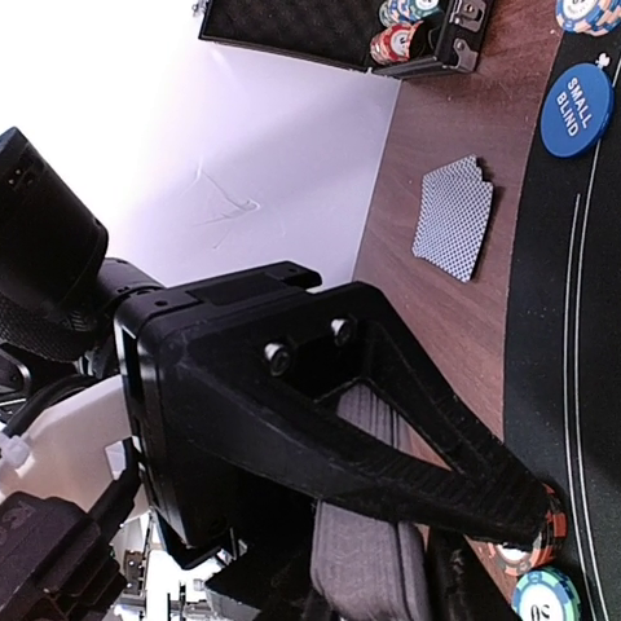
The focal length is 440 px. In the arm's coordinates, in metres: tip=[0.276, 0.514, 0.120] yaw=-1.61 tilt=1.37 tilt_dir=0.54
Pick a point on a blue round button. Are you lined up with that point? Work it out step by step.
Blue round button: at (576, 115)
Going straight down, the gripper lands at: (385, 542)
Offset right in the image ≈ 0.034 m
Offset up in the image ≈ 0.165 m
Image right, in the arm's axes = (cos(yaw), sin(yaw)) = (cos(-1.61), sin(-1.61)) = (-0.039, -0.999)
Image up, in the arm's axes = (-sin(yaw), cos(yaw)) = (0.999, -0.039)
Move = offset right · image right + offset up · image up = 0.034 · (-0.039, -0.999) + 0.165 · (0.999, -0.039) = (0.164, -0.040) m
Goal = tip + move = (0.276, 0.514) + (0.164, -0.040) = (0.440, 0.474) m
Distance to move = √(0.164² + (-0.040)²) = 0.169 m
Lined up (within 0.02 m)? 0.169 ≥ 0.02, so no
